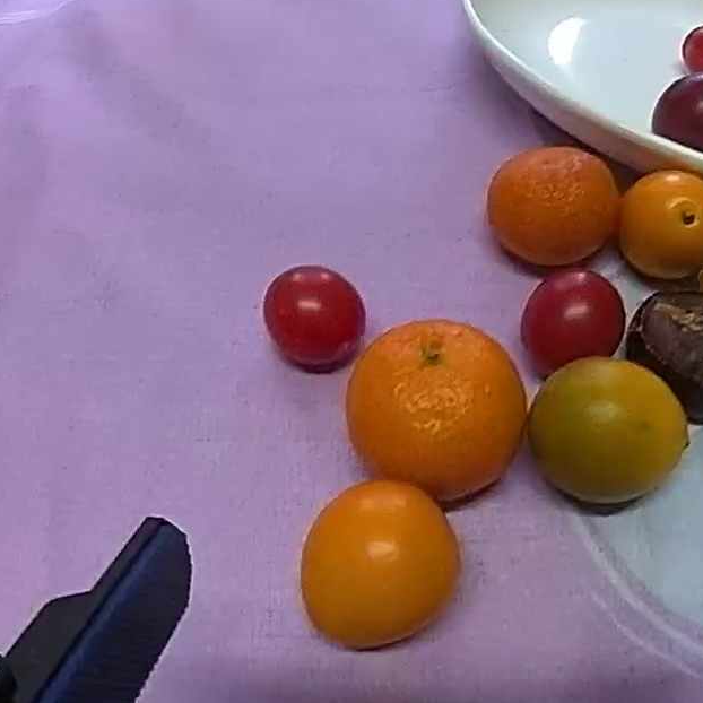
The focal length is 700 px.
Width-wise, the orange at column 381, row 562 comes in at 4 cm.
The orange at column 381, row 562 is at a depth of 14 cm.
